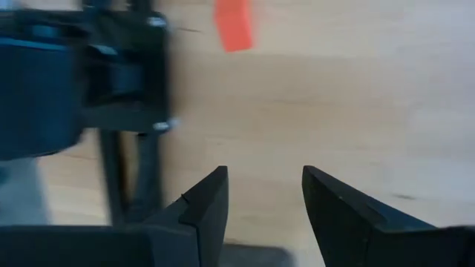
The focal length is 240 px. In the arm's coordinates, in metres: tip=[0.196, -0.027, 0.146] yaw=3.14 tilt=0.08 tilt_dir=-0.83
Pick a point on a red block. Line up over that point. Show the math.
Red block: pixel (233, 24)
Going straight down, the gripper lands at: (257, 111)
Gap right in the image ≈ -0.025 m
Gap up in the image ≈ 0.089 m
Image right, in the arm's axes = (cos(yaw), sin(yaw)) = (cos(3.14), sin(3.14)) = (-1.000, 0.002)
Image up, in the arm's axes = (-sin(yaw), cos(yaw)) = (-0.002, -1.000)
Move = gap right × image right + gap up × image up = -0.025 × (-1.000, 0.002) + 0.089 × (-0.002, -1.000) = (0.025, -0.089) m
Goal = tip + move = (0.196, -0.027) + (0.025, -0.089) = (0.221, -0.116) m
Distance to move = √(0.025² + (-0.089)²) = 0.092 m
Already lined up (within 0.02 m)? 0.092 ≥ 0.02, so no
